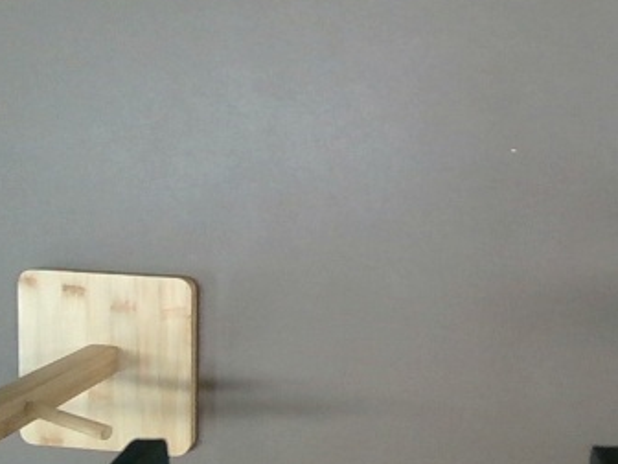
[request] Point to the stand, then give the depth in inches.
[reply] 107,356, 25.5 in
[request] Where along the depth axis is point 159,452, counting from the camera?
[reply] 6.1 in
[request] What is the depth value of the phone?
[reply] I don't see a phone.
